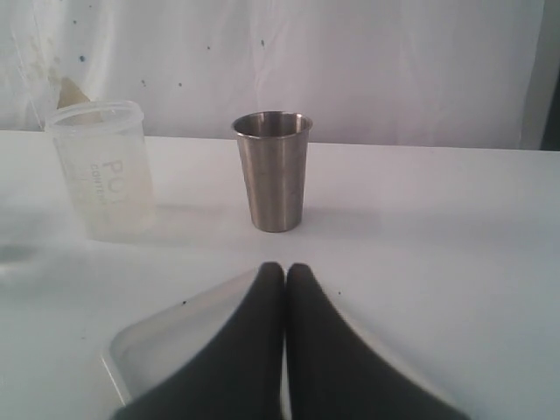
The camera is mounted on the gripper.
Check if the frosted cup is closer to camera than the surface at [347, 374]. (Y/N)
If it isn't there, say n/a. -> N
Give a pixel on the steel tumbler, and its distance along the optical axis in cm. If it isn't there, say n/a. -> [272, 171], 45 cm
